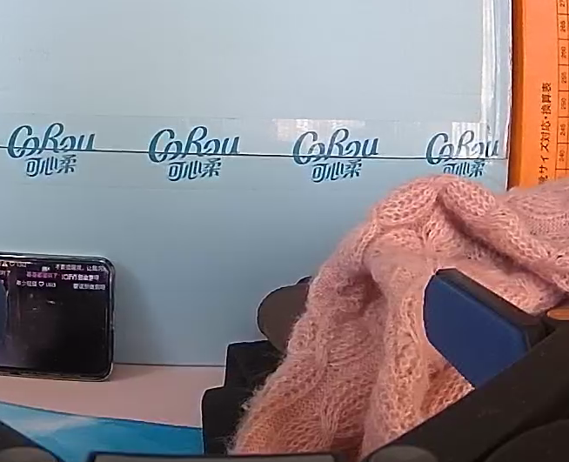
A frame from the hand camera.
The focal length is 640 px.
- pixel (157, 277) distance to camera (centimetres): 40.0
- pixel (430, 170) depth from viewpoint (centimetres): 41.9
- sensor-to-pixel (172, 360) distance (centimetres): 41.1
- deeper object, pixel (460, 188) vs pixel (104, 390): pixel (104, 390)
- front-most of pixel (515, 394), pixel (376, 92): pixel (515, 394)
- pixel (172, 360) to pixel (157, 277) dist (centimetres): 5.7
